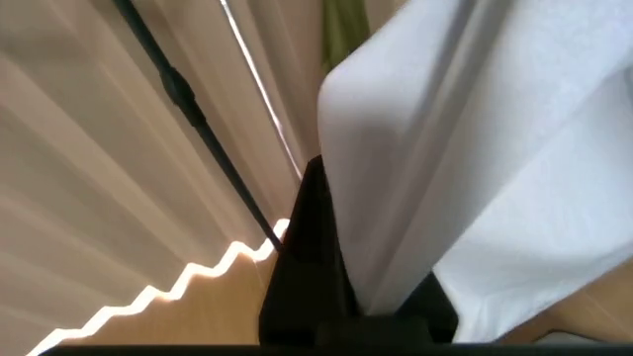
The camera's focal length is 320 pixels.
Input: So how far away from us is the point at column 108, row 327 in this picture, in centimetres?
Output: 106.2
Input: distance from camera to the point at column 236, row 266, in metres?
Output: 1.090
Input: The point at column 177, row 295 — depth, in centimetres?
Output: 107.9
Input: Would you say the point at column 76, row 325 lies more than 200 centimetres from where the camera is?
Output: No
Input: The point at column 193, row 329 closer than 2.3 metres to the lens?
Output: Yes
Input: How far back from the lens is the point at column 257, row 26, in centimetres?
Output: 65.3
